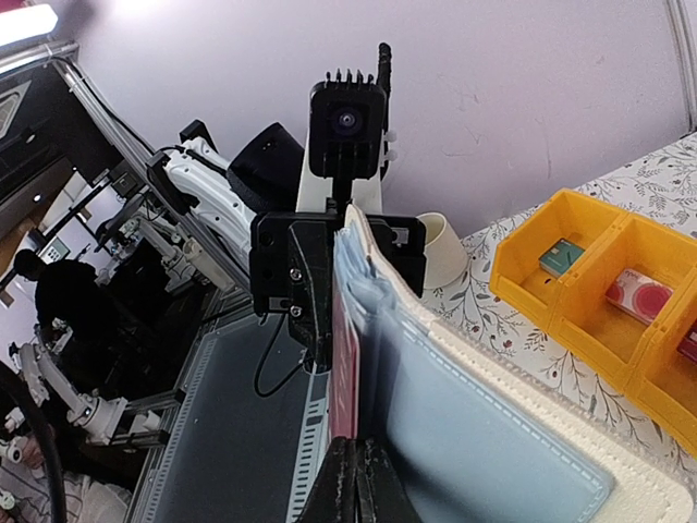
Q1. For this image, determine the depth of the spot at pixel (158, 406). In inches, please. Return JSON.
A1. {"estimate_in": 30.6}

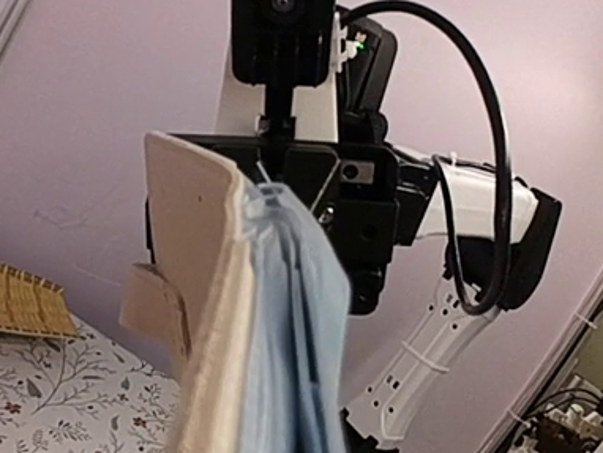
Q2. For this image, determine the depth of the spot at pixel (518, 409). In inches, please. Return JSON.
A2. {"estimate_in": 29.6}

